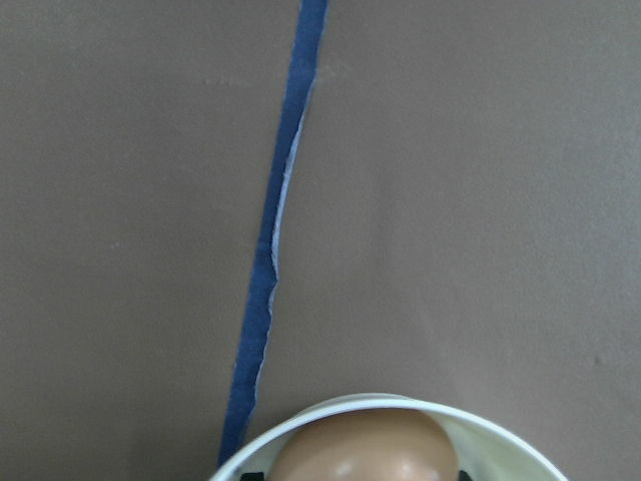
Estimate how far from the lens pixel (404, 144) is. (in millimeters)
171 millimeters
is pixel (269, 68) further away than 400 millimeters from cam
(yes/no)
No
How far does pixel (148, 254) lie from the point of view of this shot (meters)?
0.172 meters
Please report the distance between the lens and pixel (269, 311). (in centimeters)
17.2 centimeters
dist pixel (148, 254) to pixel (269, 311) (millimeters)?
50 millimeters
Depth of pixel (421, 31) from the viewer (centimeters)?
17.1 centimeters
